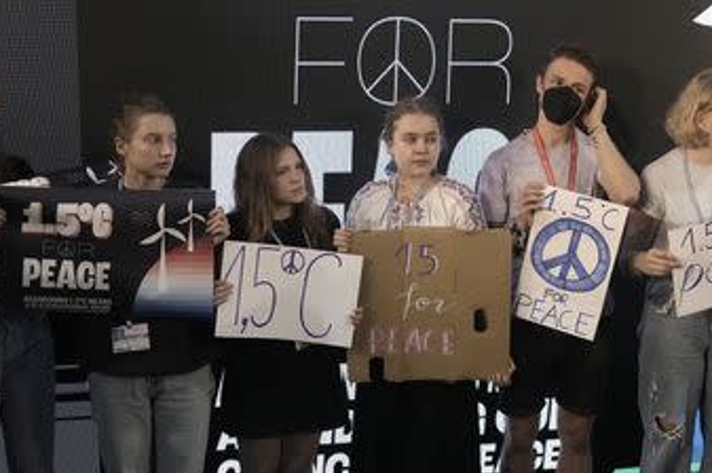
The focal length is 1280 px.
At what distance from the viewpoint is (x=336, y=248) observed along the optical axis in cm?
391

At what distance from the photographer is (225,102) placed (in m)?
4.34

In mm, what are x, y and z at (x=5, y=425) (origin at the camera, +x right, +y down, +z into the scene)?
(-1066, 580, 4067)

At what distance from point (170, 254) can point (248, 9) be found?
3.18 feet

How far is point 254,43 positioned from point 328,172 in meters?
0.50

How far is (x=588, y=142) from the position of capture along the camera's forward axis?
166 inches

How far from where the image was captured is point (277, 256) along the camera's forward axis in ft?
12.6

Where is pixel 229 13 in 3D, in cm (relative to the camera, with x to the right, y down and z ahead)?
(-41, -74, 431)

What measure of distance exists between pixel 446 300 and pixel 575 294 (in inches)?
16.5

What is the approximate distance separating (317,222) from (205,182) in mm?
557

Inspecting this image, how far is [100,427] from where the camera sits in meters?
3.92

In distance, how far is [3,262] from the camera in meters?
3.79

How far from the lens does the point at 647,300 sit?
4196 mm

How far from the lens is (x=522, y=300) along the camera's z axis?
13.3 feet

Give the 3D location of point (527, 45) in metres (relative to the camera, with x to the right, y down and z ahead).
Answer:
(0.60, -0.68, 4.49)

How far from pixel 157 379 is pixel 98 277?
1.18 feet

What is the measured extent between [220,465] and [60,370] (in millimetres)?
634

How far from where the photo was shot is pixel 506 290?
155 inches
